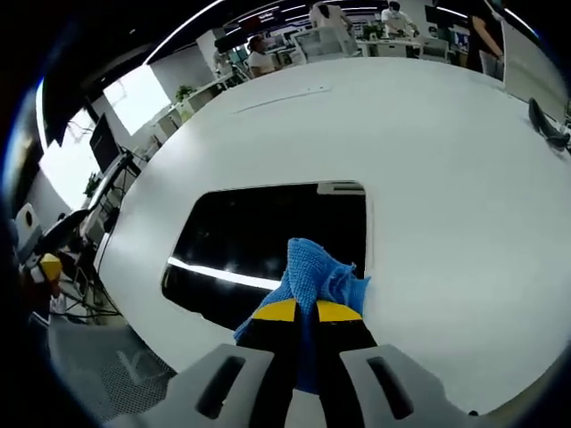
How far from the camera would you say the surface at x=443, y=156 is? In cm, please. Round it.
17 cm.
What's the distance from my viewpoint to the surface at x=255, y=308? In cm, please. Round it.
14 cm.
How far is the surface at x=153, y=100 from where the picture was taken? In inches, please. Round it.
122 in.
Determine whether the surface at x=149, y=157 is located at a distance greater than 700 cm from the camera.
No.
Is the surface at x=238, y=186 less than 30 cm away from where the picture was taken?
Yes.
